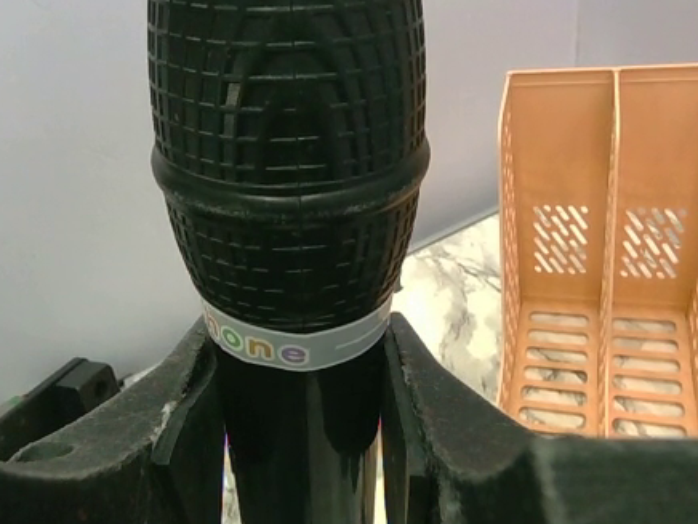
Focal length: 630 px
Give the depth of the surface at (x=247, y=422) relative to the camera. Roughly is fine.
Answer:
119 mm
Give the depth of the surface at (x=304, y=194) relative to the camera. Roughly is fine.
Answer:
87 mm
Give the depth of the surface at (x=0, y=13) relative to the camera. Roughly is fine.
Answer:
498 mm
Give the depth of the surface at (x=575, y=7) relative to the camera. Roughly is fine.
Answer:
742 mm
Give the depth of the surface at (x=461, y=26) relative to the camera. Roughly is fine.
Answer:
690 mm
